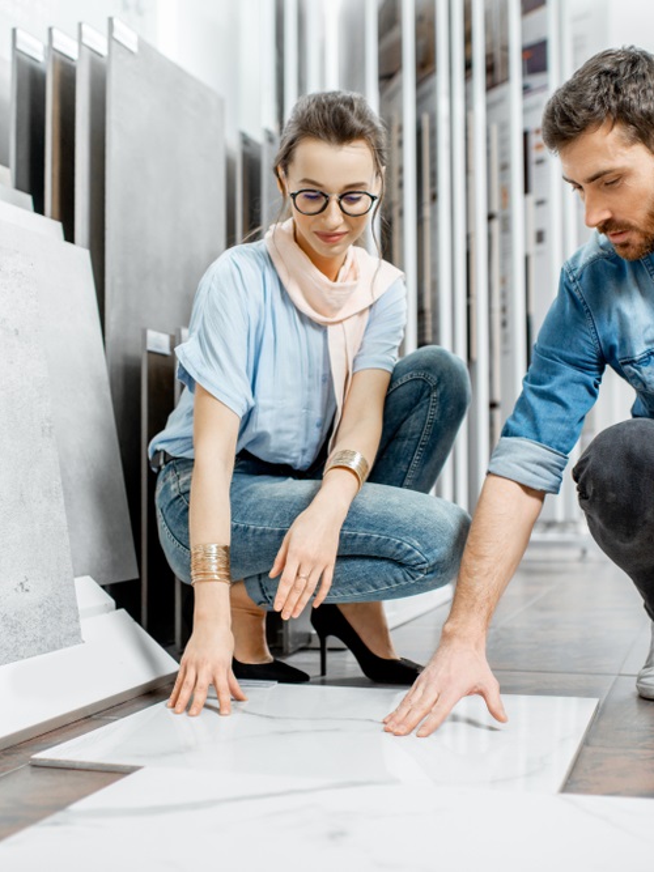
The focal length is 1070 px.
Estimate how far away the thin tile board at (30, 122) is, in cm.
200.4
